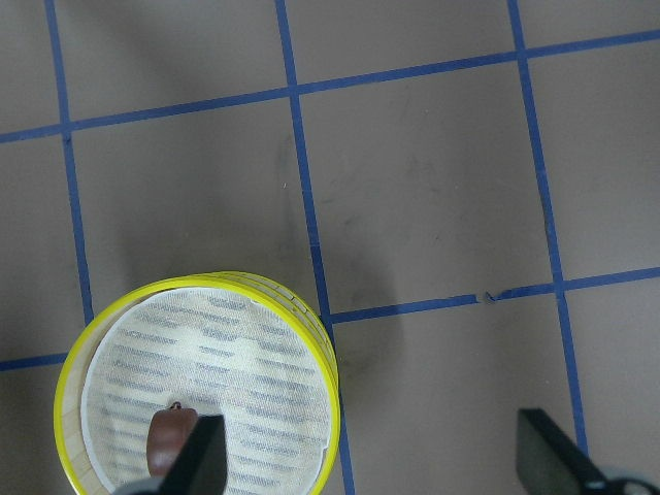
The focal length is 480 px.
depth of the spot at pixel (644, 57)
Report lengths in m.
0.484 m.
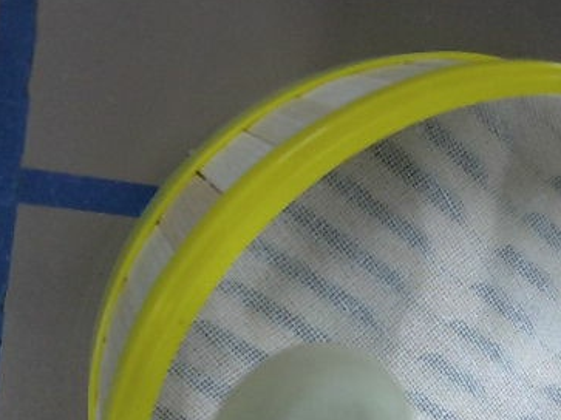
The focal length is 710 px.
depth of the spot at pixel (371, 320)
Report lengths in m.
0.211 m.
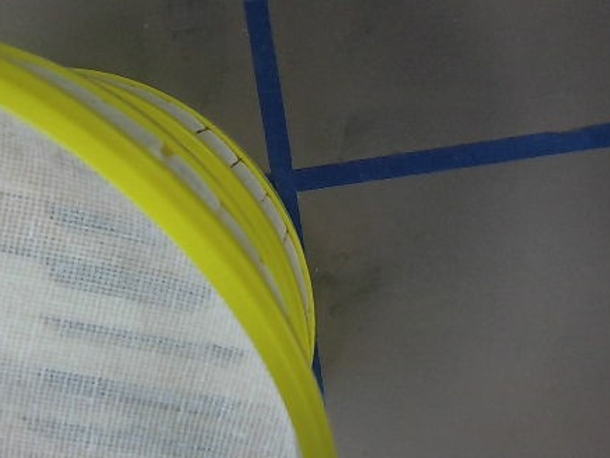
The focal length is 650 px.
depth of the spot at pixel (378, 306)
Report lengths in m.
0.296 m.
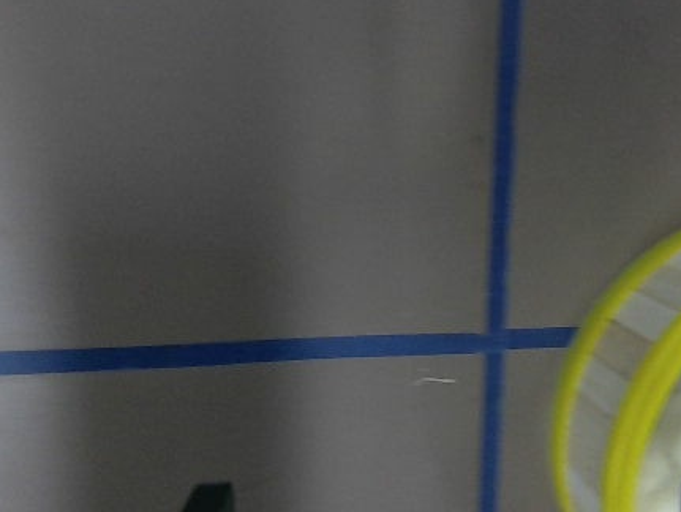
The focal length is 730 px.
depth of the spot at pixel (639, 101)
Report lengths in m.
0.319 m.
